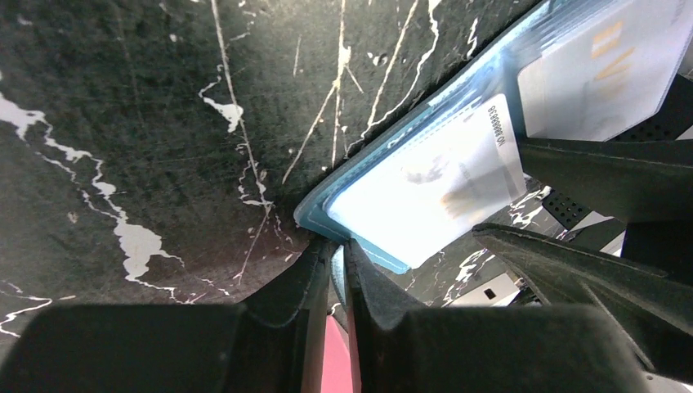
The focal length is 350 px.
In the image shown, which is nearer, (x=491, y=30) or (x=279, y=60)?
(x=279, y=60)

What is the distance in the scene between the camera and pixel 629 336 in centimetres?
12.9

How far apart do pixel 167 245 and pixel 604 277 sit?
0.140m

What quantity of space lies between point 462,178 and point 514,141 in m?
0.023

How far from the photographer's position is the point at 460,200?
0.494 ft

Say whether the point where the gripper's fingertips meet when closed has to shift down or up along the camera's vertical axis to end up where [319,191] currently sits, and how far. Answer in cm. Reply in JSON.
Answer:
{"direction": "up", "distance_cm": 2.1}

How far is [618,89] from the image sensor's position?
13.1 centimetres

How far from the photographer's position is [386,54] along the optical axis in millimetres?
92

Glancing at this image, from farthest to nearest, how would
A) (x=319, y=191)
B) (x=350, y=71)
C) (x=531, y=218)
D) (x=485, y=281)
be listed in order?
(x=485, y=281), (x=531, y=218), (x=319, y=191), (x=350, y=71)

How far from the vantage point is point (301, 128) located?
0.098 m

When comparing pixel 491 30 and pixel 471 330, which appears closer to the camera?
pixel 471 330

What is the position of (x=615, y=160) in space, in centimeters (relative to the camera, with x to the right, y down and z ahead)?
(9.9, -1.4, 12.5)

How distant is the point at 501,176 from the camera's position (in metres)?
0.148

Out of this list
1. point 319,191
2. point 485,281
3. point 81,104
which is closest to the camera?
point 81,104

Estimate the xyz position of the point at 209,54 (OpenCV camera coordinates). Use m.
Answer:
(-0.027, -0.030, 0.072)

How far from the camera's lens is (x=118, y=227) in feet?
0.313

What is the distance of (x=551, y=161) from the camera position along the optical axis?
139 mm

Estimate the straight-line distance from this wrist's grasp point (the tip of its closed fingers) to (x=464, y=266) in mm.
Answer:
167

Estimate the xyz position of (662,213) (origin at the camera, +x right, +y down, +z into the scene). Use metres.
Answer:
(0.132, 0.005, 0.143)

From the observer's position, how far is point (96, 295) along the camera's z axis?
11.2 cm

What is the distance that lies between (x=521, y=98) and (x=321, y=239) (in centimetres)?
8.6

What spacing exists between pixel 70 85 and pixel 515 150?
0.138 meters

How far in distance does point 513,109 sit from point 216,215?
105mm

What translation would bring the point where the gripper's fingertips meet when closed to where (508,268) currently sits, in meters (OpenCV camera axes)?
(0.172, 0.052, 0.205)

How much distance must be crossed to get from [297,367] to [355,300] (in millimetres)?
21

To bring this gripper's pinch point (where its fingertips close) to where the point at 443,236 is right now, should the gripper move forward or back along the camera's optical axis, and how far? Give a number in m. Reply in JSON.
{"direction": "forward", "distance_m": 0.021}
